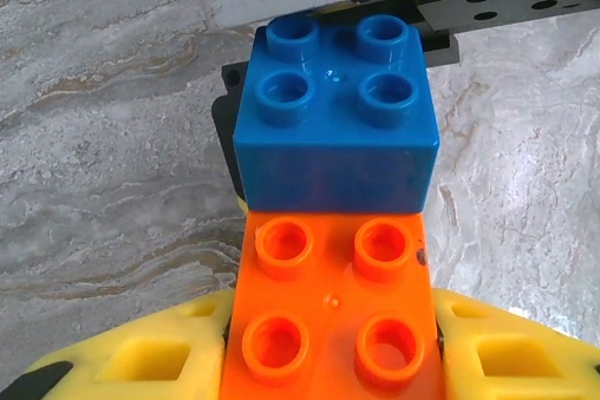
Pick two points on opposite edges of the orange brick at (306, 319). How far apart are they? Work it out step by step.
Actual size ≈ 3.0 cm
Opposite edges: (233, 319), (435, 319)
Size in the image = 435 - 233 = 202 px
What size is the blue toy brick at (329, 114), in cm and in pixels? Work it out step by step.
Actual size ≈ 3.1 cm
Opposite edges: (239, 114), (434, 114)
Size in the image = 434 - 239 = 195 px
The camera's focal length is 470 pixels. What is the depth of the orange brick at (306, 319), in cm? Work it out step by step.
Distance = focal length · actual size / size in the image = 470 · 3.0 / 202 = 7.0 cm
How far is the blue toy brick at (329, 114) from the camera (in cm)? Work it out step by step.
Distance = focal length · actual size / size in the image = 470 · 3.1 / 195 = 7.5 cm
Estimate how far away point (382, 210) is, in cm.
8.0
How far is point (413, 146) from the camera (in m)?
0.07
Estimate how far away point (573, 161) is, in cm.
27.9
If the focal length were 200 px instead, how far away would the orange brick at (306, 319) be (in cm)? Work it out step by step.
Distance = focal length · actual size / size in the image = 200 · 3.0 / 202 = 3.0 cm
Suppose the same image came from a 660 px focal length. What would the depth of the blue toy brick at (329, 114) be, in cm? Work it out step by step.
Distance = focal length · actual size / size in the image = 660 · 3.1 / 195 = 10.5 cm
